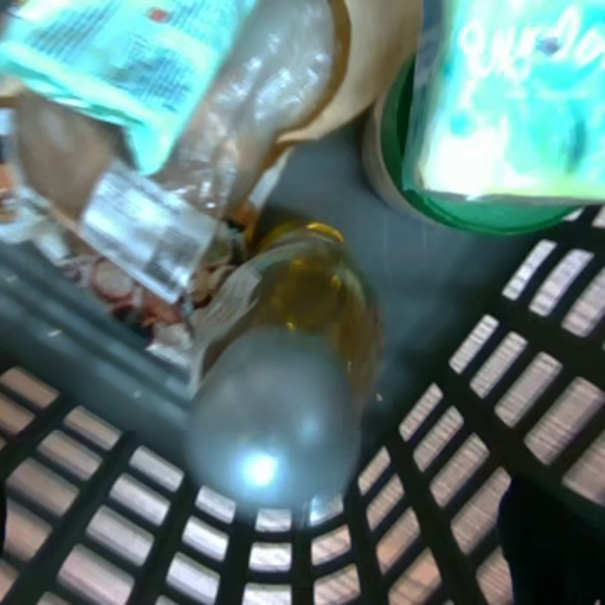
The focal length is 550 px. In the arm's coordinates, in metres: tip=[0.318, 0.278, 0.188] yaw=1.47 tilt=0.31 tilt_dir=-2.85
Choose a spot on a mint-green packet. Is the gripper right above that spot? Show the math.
Mint-green packet: pixel (118, 57)
Going straight down, the gripper lands at: (232, 490)
Error right in the image ≈ -0.050 m
Error up in the image ≈ 0.097 m
Image right, in the arm's axes = (cos(yaw), sin(yaw)) = (cos(1.47), sin(1.47)) = (0.101, 0.995)
Image up, in the arm's axes = (-sin(yaw), cos(yaw)) = (-0.995, 0.101)
Move = error right * image right + error up * image up = -0.050 * (0.101, 0.995) + 0.097 * (-0.995, 0.101) = (-0.102, -0.040) m
Goal = tip + move = (0.318, 0.278) + (-0.102, -0.040) = (0.216, 0.238) m
Distance to move = sqrt((-0.102)^2 + (-0.040)^2) = 0.110 m
Lined up (within 0.02 m)? 0.110 >= 0.02, so no
